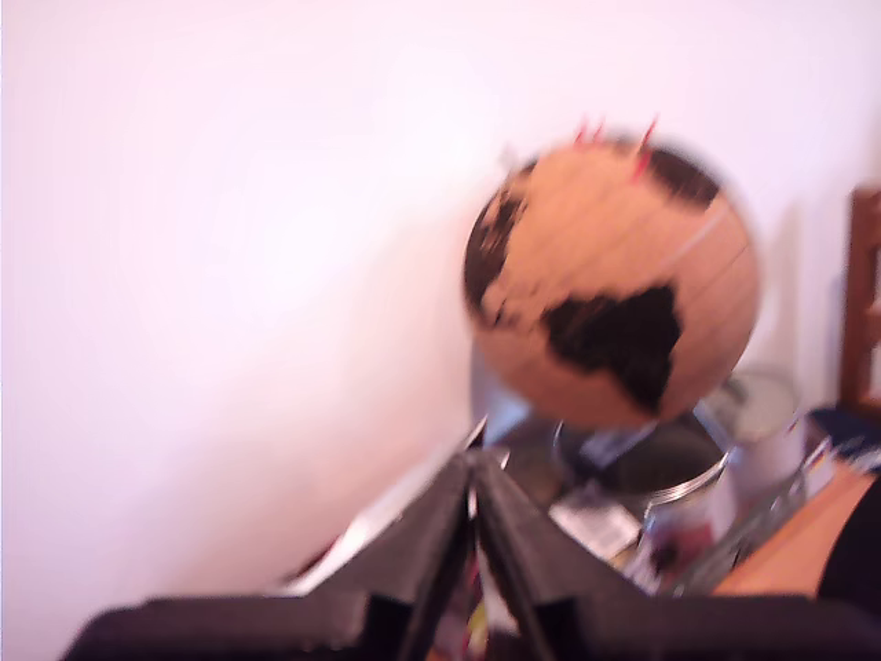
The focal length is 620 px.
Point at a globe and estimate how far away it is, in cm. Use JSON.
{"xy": [613, 282], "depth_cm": 42.6}
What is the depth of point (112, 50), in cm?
45.0
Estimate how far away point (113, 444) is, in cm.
53.9
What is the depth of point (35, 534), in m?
0.532
